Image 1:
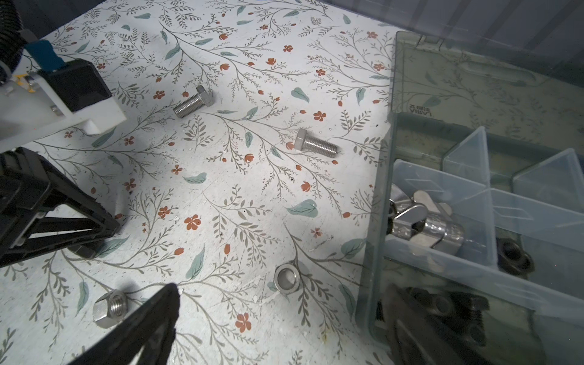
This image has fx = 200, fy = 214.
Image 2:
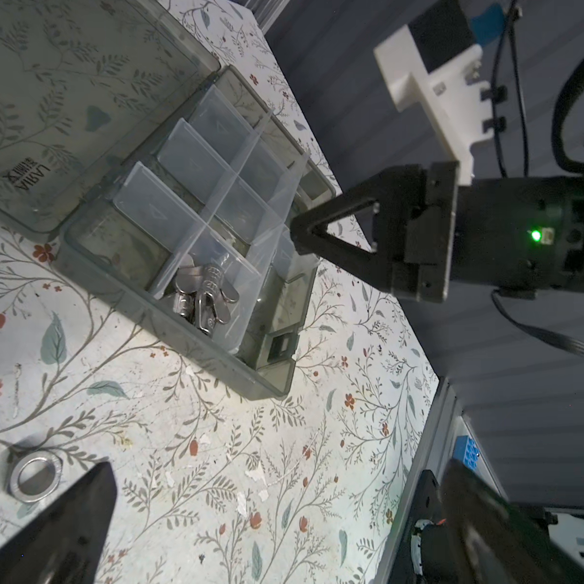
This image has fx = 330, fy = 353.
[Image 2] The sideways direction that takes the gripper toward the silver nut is left.
